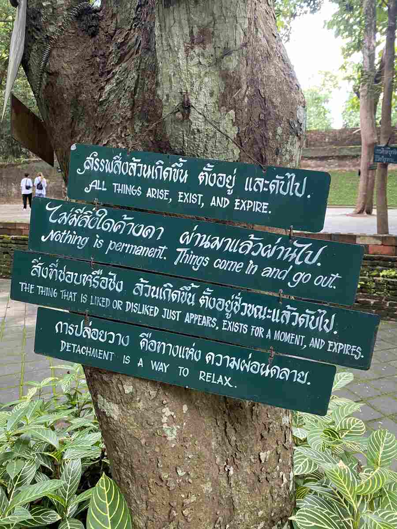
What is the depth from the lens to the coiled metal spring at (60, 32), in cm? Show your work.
Opposite edges: (100, 0), (36, 90)
Real size parallel to the image plane ≈ 36.6 cm
Size in the image = √((100 - 36)² + (90 - 0)²) = 110 px
Focal length ≈ 410 px
Depth = focal length · real size / size in the image = 410 · 36.6 / 110 = 136.4 cm
